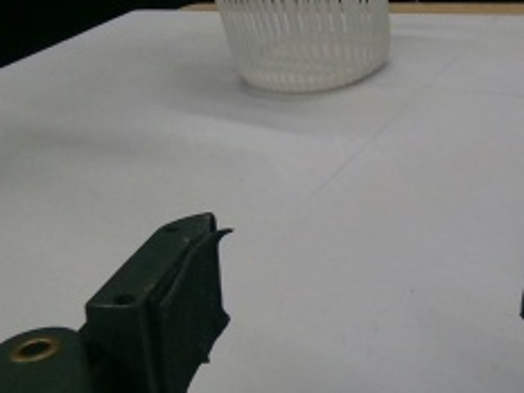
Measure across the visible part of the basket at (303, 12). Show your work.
Physical size ≈ 11.7 cm
Opposite edges: (224, 28), (387, 28)
Apparent size = 387 - 224 = 163 px
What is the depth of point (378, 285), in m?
0.197
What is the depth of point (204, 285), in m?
0.088
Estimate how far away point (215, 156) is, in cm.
30.5
